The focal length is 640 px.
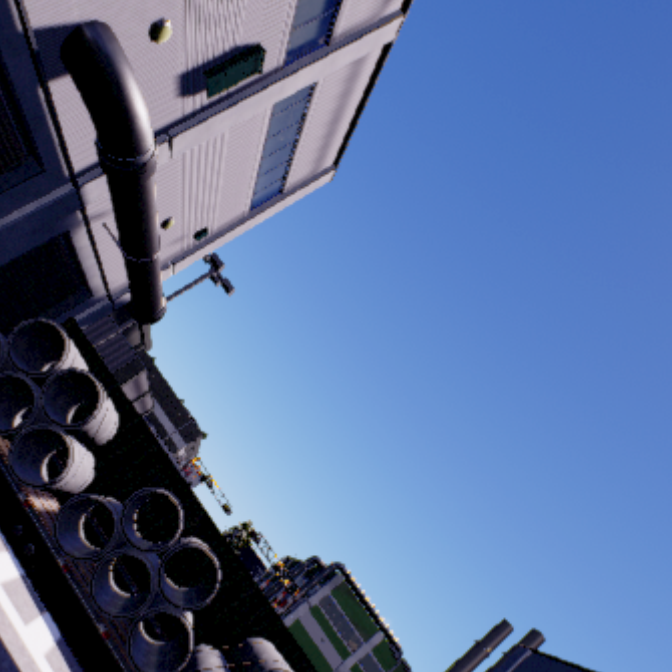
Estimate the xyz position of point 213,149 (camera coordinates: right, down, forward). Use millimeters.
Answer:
(-3457, -5118, 17357)

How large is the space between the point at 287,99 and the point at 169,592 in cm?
1387

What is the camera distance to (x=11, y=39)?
962cm

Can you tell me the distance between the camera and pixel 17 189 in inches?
510

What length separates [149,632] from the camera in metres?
13.5

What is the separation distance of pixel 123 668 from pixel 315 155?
60.9 feet

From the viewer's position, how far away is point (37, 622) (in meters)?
11.0

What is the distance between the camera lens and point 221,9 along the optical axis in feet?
41.0

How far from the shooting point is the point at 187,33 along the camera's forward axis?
1242 cm

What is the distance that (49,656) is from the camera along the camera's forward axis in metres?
10.5

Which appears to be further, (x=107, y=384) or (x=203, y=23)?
(x=107, y=384)

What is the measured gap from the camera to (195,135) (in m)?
15.6

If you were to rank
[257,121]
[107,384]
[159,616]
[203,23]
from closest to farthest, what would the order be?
[203,23]
[159,616]
[107,384]
[257,121]

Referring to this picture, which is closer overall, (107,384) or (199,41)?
(199,41)

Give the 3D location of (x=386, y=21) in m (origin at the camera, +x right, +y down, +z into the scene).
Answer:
(1.22, -8.42, 17.37)

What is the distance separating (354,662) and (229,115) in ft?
244

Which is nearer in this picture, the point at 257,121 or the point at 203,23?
the point at 203,23

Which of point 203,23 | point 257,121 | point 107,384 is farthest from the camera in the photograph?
point 257,121

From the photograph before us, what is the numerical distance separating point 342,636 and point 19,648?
7385 centimetres

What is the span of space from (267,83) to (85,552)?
11984mm

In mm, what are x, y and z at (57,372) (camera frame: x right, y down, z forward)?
(-3955, 509, 8660)

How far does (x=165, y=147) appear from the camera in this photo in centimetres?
1512

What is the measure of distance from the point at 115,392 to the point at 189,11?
29.3ft
